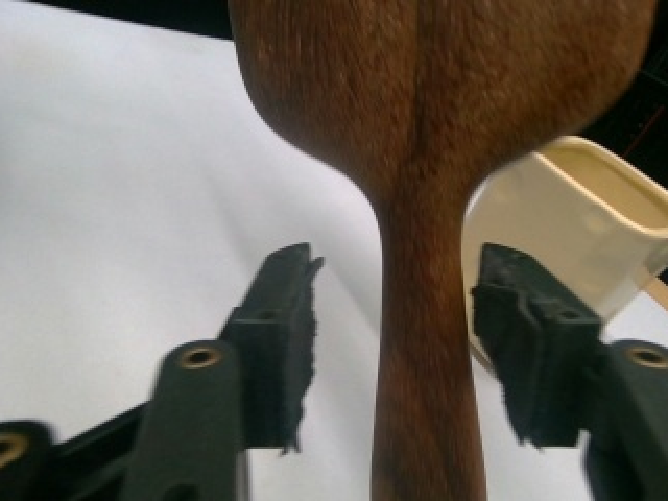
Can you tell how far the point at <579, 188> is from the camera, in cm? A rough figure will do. The point at <579, 188> sits about 19 centimeters away.
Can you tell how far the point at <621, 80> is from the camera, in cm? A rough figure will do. The point at <621, 80> sits about 8 centimeters away.
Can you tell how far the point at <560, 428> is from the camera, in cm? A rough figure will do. The point at <560, 428> sits about 8 centimeters away.
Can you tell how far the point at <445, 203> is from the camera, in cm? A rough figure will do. The point at <445, 203> sits about 9 centimeters away.
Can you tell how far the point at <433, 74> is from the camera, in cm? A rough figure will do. The point at <433, 74> sits about 8 centimeters away.
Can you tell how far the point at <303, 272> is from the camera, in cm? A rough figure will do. The point at <303, 272> sits about 9 centimeters away.
